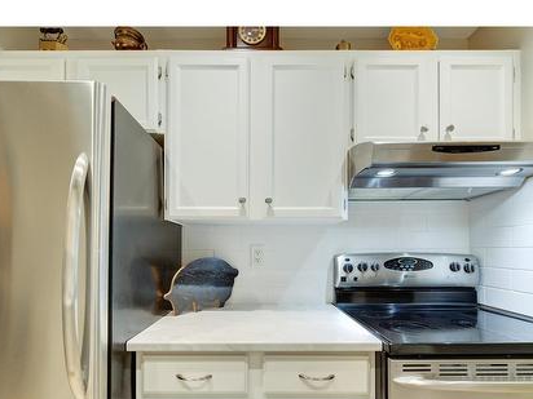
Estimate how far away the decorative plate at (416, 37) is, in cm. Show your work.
Endpoints: (387, 38), (438, 38)
Actual span ~ 23.0 cm
Apparent span = 438 - 387 = 51 px
Focal length ~ 390 px
Depth = focal length * actual span / apparent span = 390 * 23.0 / 51 = 175.9 cm
